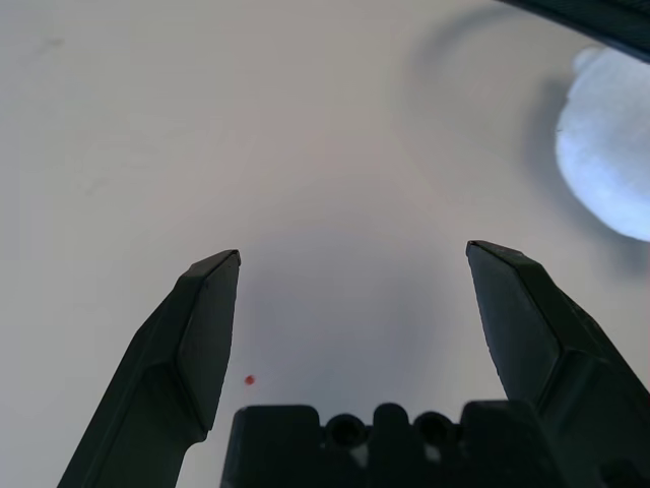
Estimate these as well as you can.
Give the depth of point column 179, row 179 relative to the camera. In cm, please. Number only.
21.2
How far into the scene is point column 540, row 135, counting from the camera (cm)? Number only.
20.7
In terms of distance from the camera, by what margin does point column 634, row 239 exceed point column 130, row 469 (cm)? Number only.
11.9
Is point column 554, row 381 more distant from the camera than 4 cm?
Yes
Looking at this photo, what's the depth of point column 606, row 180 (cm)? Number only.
19.7
